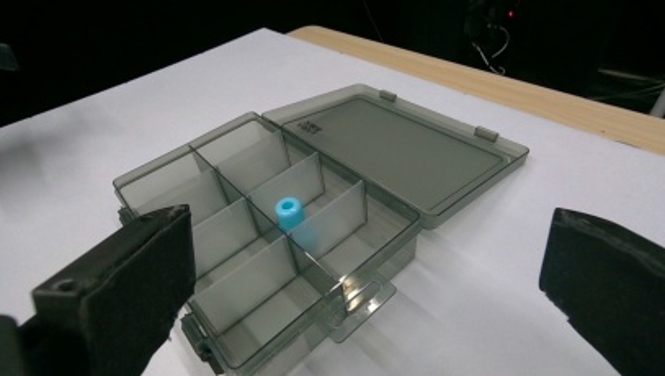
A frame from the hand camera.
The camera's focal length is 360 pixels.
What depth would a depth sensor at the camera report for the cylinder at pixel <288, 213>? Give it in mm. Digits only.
228
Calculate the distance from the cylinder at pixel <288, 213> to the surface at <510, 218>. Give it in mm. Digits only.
157
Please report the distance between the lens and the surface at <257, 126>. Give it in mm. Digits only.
325
